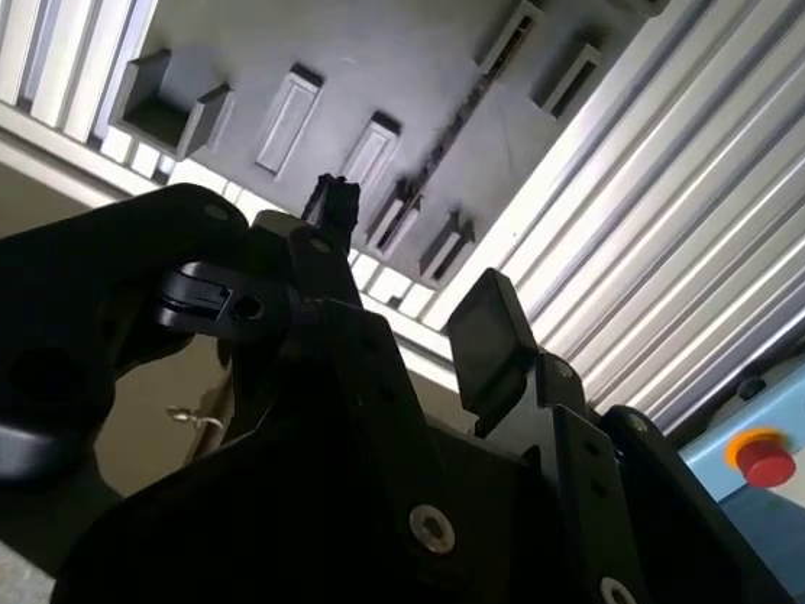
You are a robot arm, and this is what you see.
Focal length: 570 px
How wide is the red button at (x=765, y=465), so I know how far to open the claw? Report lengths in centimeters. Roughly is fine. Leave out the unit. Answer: 3
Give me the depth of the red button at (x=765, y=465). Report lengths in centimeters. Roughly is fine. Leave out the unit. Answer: 34
